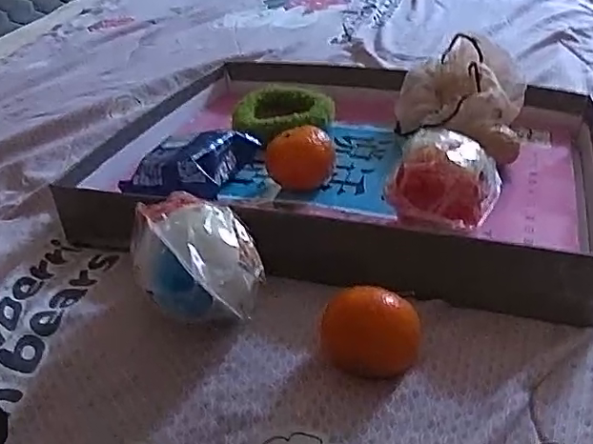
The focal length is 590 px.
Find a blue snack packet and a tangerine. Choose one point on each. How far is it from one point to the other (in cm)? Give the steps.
Blue snack packet: at (196, 165), depth ≈ 31.3 cm
Tangerine: at (371, 328), depth ≈ 21.6 cm
Gap across the image ≈ 12.7 cm
Depth gap = 31.3 − 21.6 = 9.7 cm
Total distance = √(gap across the image² + depth gap²) = √(12.7² + 9.7²) = 16.0 cm
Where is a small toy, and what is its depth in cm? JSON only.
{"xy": [196, 264], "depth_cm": 21.8}
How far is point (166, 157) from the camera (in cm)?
32.6
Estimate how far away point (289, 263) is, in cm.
27.8
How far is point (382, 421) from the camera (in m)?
0.212
